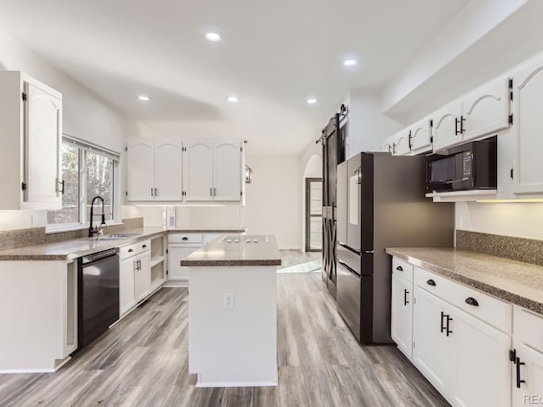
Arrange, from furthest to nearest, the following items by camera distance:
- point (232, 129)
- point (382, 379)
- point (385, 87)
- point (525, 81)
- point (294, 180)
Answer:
point (294, 180) → point (232, 129) → point (385, 87) → point (382, 379) → point (525, 81)

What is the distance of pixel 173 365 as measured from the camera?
257 cm

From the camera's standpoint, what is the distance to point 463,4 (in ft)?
7.04

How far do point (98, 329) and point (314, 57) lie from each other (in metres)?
3.27

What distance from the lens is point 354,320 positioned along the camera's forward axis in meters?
3.02

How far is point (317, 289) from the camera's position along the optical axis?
486cm

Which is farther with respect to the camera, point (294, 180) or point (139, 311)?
point (294, 180)

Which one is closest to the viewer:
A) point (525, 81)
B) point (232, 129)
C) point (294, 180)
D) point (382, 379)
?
point (525, 81)

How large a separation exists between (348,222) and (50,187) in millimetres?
2749

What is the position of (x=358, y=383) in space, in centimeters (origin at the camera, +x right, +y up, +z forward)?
(64, -131, 228)

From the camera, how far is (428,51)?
2.72 metres

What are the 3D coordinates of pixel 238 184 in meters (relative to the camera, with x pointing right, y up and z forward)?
(-0.52, 0.31, 5.05)

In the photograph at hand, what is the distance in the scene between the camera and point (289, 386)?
2.26 m

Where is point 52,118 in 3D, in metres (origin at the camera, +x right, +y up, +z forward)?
(-1.87, 0.73, 2.73)

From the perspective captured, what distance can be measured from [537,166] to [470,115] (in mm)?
692

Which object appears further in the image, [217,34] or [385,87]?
[385,87]

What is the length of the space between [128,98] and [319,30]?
2752 millimetres

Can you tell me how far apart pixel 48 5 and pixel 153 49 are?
78 centimetres

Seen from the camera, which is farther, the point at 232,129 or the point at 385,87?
the point at 232,129

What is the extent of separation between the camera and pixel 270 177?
899 cm

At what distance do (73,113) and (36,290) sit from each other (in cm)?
204

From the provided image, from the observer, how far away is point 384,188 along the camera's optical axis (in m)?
2.81

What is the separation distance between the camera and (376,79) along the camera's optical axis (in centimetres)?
346
